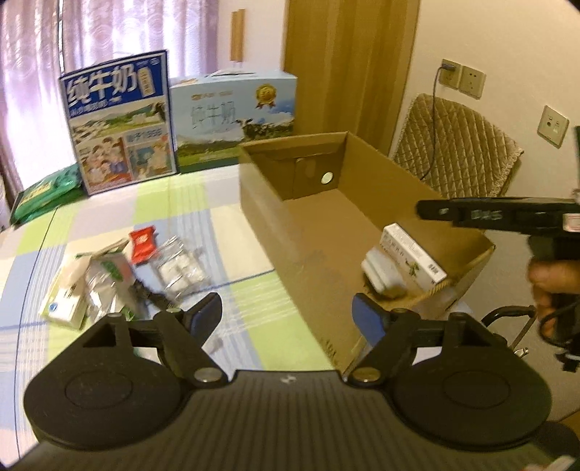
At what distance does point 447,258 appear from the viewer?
0.340 meters

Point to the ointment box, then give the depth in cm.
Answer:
(413, 252), 37.1 cm

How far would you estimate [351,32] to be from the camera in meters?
0.620

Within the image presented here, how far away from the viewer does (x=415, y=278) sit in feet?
1.211

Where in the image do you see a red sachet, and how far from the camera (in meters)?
(143, 243), 0.377 meters

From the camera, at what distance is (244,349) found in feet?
0.959

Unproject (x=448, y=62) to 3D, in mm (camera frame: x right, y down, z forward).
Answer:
(519, -548, 634)

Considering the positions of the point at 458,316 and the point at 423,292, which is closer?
the point at 458,316

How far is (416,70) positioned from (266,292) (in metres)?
0.914

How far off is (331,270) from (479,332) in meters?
0.154

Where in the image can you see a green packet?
[44, 190]

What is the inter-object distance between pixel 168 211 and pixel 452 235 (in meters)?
0.471

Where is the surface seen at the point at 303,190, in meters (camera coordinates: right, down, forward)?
(0.030, -0.079, 0.515)

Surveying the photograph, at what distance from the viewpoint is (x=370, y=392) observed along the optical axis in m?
0.053

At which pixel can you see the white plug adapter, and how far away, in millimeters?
(381, 274), 333 millimeters

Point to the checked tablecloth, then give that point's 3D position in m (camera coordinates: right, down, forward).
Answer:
(109, 221), at (-0.337, -0.020, 0.431)

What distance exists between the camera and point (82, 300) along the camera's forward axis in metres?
0.287

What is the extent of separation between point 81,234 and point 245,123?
40.7 cm

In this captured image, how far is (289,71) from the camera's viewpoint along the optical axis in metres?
0.639

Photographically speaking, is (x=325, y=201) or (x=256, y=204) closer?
(x=256, y=204)

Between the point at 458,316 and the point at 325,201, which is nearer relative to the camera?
the point at 458,316

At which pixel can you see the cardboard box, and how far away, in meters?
(276, 214), 0.315 meters

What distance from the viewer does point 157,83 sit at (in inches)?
16.28
